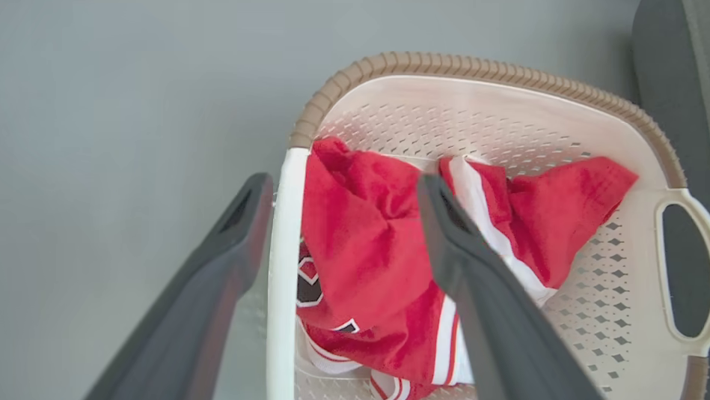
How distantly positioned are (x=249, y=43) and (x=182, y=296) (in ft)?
0.693

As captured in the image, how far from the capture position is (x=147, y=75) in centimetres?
21.1

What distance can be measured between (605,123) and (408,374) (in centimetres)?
17.6

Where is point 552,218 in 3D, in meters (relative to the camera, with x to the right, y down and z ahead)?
(0.112, 0.010, 0.215)

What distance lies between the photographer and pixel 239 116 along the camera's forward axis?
0.231 meters

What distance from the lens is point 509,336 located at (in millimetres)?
64

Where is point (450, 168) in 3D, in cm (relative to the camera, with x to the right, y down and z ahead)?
(5.9, -2.0, 22.9)

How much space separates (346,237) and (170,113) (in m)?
0.140

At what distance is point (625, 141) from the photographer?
20.6 centimetres

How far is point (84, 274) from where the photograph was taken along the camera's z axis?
0.646 ft

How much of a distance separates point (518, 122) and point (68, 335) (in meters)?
0.274

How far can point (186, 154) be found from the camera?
0.219 metres

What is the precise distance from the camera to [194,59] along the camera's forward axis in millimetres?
222

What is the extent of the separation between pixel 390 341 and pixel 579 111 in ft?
0.526

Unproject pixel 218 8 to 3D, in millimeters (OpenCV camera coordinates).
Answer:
(-91, -129, 230)

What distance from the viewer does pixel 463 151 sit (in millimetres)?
228

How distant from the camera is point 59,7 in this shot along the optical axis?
195 mm
